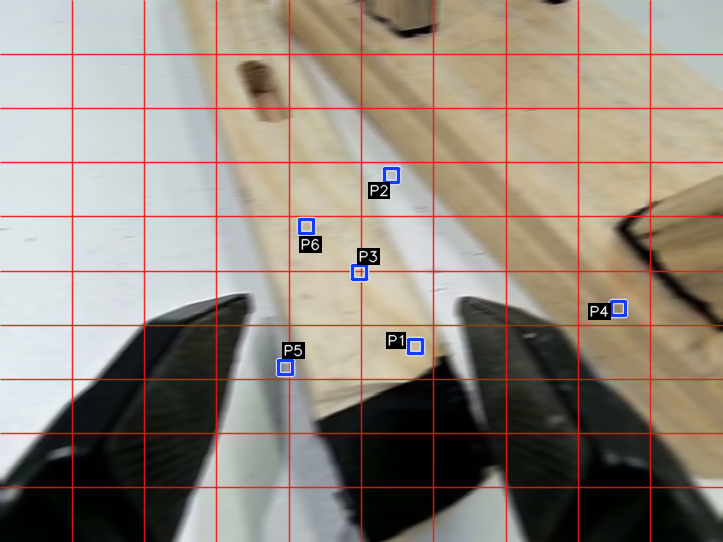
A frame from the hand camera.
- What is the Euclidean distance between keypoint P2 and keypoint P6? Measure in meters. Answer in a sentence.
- I get 0.055 meters.
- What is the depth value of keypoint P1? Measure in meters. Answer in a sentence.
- I'd estimate 0.087 meters.
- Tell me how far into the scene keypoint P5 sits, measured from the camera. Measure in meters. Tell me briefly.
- Maybe 0.106 meters.
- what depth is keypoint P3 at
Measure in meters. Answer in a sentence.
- The camera is 0.096 meters from keypoint P3.
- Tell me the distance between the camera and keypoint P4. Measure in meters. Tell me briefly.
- About 0.099 meters.
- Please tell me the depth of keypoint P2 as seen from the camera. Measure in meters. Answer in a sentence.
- Its depth is about 0.142 meters.
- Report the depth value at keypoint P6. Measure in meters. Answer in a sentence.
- The camera is 0.105 meters from keypoint P6.
